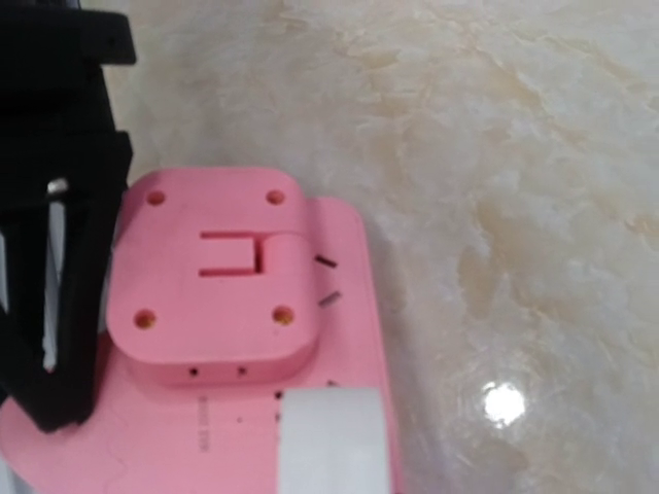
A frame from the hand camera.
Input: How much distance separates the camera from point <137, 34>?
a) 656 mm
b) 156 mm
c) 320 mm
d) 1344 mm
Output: c
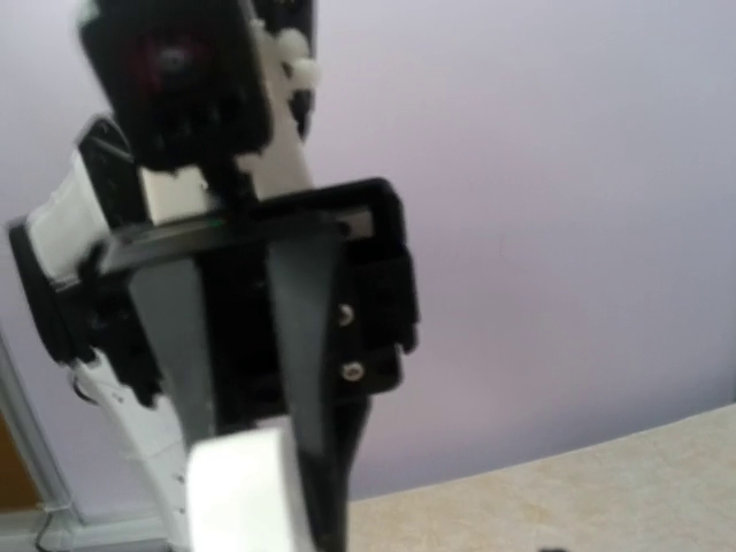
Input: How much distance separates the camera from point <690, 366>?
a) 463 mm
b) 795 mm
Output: b
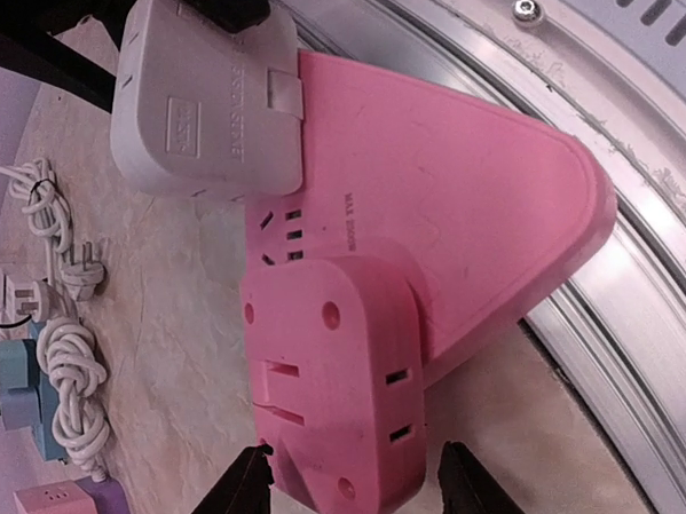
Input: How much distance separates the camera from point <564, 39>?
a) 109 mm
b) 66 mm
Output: a
